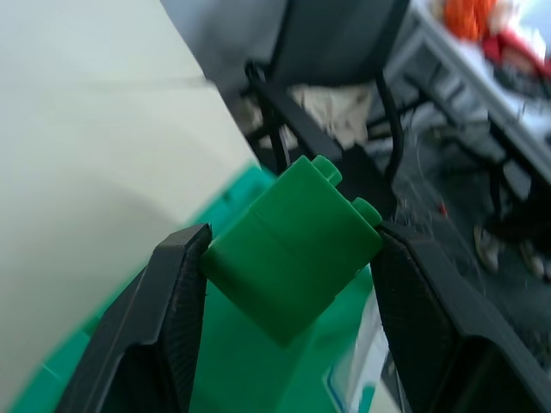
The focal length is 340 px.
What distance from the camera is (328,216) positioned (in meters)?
0.091

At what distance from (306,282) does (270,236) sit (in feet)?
0.052

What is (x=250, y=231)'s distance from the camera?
0.300ft

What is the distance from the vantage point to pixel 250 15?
84.4 centimetres

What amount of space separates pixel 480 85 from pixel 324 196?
3.512 feet

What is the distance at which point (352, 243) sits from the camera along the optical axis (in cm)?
9.1

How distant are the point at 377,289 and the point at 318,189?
0.035 meters

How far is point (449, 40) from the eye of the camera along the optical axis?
3.224 ft

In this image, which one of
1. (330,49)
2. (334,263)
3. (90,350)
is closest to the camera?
(90,350)

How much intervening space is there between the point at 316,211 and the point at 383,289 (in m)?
0.029

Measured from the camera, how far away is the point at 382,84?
0.955 meters

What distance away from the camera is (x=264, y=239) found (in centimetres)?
9.1

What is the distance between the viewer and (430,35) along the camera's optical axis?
99.9 cm

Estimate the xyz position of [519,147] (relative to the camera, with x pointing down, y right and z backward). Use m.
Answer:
(-0.161, 0.678, -0.916)

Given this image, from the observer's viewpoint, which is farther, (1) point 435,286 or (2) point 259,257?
(2) point 259,257

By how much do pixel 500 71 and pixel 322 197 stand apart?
1.154m

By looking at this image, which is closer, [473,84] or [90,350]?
[90,350]

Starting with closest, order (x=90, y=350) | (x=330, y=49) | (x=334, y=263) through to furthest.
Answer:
(x=90, y=350), (x=334, y=263), (x=330, y=49)

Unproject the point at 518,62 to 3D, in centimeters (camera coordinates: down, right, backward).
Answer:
(-41.5, 71.4, -96.7)

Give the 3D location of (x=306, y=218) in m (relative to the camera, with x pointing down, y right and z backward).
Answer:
(0.003, 0.009, -0.091)

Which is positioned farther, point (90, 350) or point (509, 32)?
point (509, 32)

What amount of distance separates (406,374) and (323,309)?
25 millimetres

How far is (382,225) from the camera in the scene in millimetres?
96
